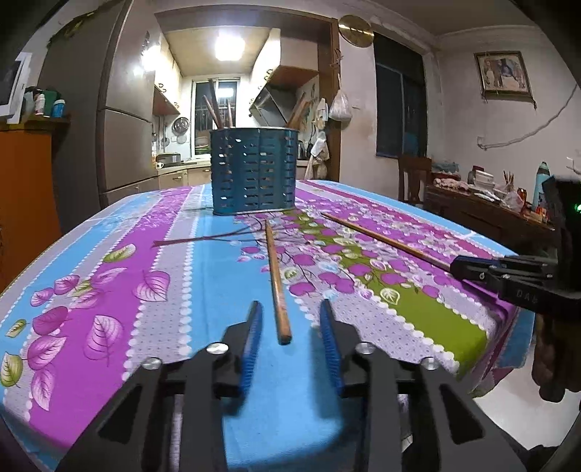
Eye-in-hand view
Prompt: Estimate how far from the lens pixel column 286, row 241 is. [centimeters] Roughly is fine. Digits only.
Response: 25

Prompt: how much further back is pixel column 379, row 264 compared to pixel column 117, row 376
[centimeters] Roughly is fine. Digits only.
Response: 13

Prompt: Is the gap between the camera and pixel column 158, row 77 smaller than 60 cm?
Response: no

